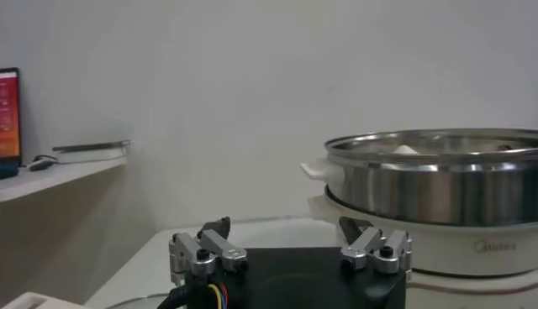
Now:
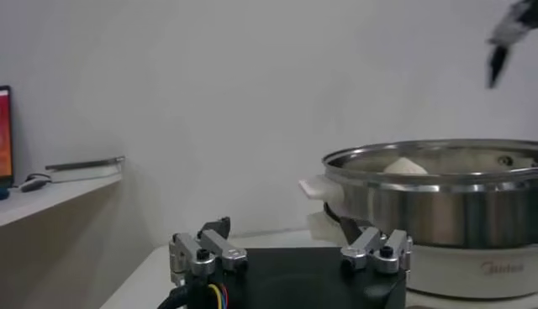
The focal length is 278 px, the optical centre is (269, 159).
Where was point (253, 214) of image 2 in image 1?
[255, 201]
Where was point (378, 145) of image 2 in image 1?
[380, 133]
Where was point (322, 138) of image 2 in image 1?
[325, 127]
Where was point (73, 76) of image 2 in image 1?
[80, 59]
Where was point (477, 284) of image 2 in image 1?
[471, 261]
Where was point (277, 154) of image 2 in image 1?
[280, 142]
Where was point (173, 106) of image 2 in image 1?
[178, 91]
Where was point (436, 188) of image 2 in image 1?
[435, 168]
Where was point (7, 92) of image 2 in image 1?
[16, 74]
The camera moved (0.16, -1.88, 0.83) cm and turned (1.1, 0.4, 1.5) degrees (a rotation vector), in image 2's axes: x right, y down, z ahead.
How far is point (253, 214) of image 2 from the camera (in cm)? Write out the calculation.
Match in image 1: (255, 201)
Lens distortion: small
Corrected for the turn = (255, 201) rotated by (-1.1, -0.4, -1.5) degrees = (254, 207)
Parallax in y = 207 - 214 = -7 px, too small to triangulate
Depth ~ 72.7 cm
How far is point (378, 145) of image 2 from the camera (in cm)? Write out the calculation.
Match in image 1: (380, 133)
Lens distortion: small
Corrected for the turn = (380, 133) rotated by (-1.1, -0.4, -1.5) degrees = (377, 136)
Parallax in y = 136 - 145 = -9 px, too small to triangulate
Depth ~ 50.2 cm
